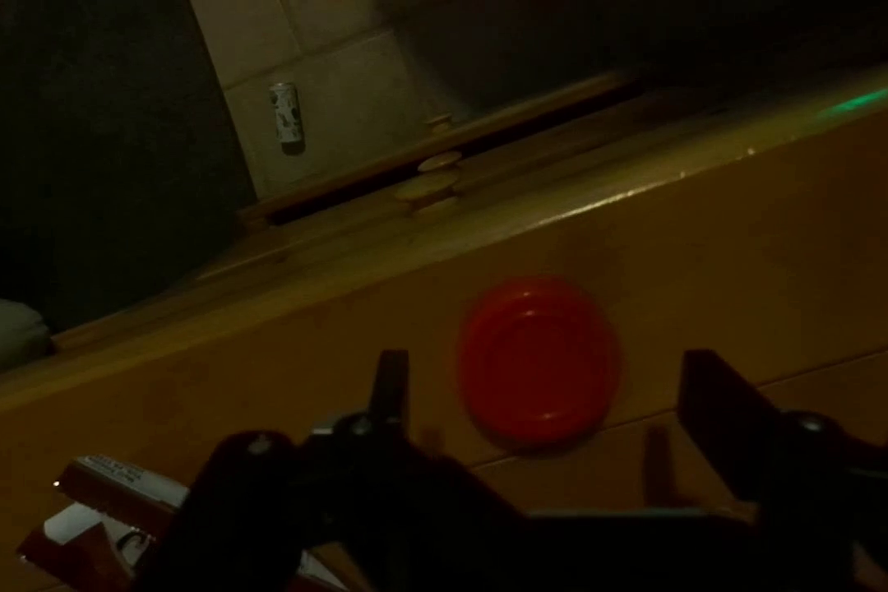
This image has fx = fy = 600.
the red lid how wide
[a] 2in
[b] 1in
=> [a] 2in
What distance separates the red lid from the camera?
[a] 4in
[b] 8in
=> [b] 8in
